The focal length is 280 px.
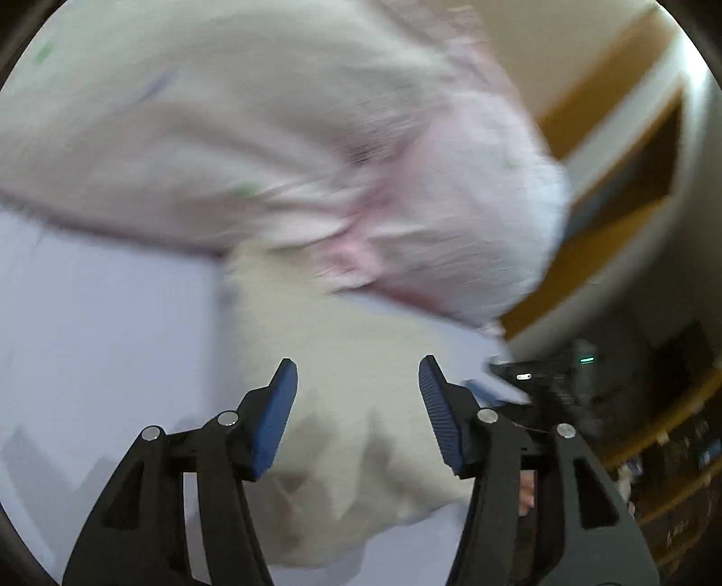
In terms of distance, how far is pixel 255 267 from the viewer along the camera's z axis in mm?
249

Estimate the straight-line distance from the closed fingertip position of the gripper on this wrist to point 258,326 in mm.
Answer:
120

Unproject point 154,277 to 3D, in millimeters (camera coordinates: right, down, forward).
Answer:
(-159, -14, 172)

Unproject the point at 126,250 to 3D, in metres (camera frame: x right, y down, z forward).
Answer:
(-0.187, -0.036, 0.162)

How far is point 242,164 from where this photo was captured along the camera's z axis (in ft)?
0.633

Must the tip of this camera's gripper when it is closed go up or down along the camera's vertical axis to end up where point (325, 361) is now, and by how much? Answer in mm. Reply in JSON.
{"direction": "down", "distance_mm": 24}

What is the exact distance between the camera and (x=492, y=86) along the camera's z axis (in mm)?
267

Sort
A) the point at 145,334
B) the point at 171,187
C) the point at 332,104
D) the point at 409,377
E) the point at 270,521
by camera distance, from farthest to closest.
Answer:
1. the point at 409,377
2. the point at 332,104
3. the point at 171,187
4. the point at 145,334
5. the point at 270,521

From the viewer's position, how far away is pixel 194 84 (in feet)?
0.416

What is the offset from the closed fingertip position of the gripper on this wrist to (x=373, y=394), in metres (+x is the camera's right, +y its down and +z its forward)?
(0.013, 0.059, 0.123)

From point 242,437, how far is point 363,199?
308 millimetres

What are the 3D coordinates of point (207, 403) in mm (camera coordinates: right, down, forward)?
(-99, 70, 152)

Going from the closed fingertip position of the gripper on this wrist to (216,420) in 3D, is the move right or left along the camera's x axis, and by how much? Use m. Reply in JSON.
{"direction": "left", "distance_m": 0.043}

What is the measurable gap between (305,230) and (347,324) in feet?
0.347

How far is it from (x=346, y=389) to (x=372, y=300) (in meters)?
0.136

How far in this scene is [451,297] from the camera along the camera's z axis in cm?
45.6

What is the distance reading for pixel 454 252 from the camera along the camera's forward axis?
0.369 m

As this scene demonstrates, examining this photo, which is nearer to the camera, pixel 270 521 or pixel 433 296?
pixel 270 521

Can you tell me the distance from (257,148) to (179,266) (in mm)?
116

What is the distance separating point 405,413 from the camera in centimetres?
26.4

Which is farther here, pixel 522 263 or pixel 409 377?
pixel 522 263

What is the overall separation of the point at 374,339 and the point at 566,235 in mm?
1803

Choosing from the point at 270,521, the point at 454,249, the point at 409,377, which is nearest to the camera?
the point at 270,521

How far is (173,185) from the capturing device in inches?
6.81

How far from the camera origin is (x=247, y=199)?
218mm

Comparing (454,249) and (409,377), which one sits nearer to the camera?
(409,377)

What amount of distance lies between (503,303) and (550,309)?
1.396 metres
